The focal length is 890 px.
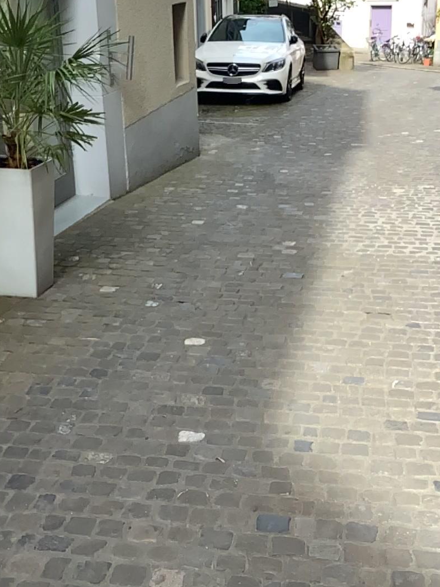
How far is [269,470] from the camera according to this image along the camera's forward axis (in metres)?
2.97

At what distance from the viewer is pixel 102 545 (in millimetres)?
2566

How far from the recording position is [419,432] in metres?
3.21

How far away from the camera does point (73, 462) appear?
3.02m

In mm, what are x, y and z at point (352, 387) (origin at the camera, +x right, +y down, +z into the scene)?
(532, 374, 3588)

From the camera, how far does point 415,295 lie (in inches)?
181

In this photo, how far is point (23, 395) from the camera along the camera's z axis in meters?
3.51

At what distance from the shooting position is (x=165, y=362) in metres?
3.83

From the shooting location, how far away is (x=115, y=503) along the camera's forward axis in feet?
9.11

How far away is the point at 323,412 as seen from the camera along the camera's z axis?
338 cm
